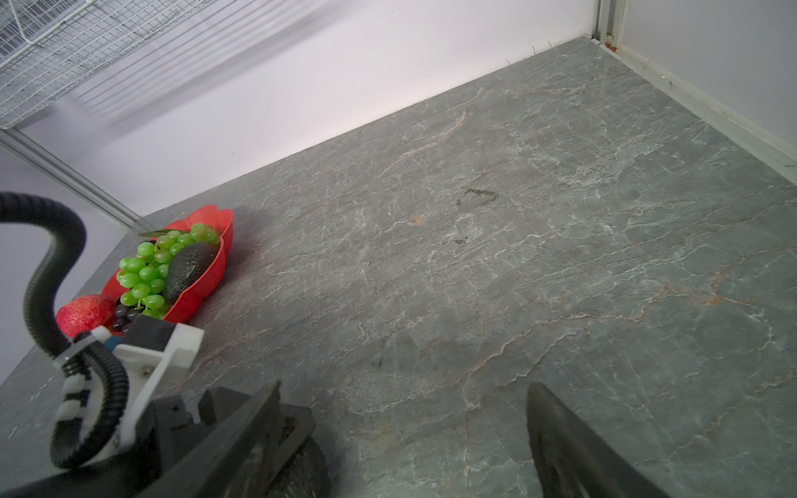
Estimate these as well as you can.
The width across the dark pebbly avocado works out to 4.6 cm.
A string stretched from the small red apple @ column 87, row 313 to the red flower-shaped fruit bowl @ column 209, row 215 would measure 19.4 cm.
